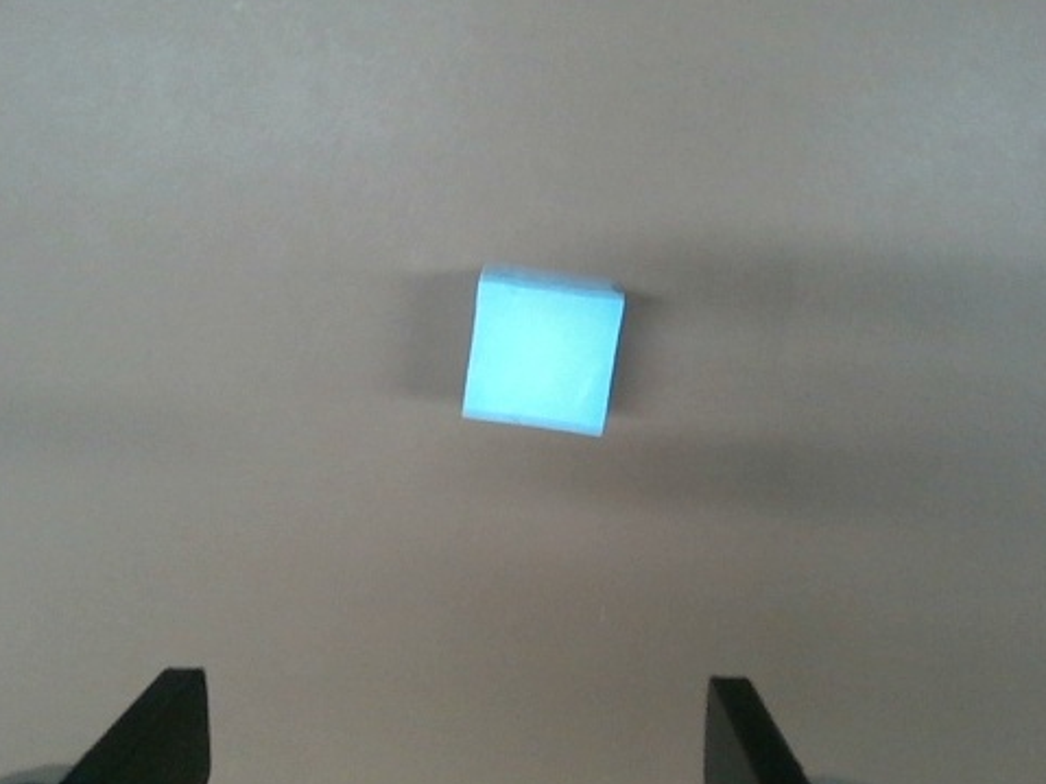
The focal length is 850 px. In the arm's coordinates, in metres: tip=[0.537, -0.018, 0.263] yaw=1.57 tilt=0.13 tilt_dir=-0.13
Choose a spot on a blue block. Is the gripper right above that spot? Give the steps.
Blue block: at (544, 335)
Going straight down, the gripper lands at: (499, 411)
Error right in the image ≈ 0.022 m
Error up in the image ≈ 0.048 m
Image right, in the arm's axes = (cos(yaw), sin(yaw)) = (cos(1.57), sin(1.57)) = (0.001, 1.000)
Image up, in the arm's axes = (-sin(yaw), cos(yaw)) = (-1.000, 0.001)
Move = error right · image right + error up · image up = 0.022 · (0.001, 1.000) + 0.048 · (-1.000, 0.001) = (-0.048, 0.022) m
New position = tip + move = (0.537, -0.018) + (-0.048, 0.022) = (0.489, 0.004) m
Length of the move = √((-0.048)² + 0.022²) = 0.053 m
Lined up (within 0.02 m)? 0.053 ≥ 0.02, so no
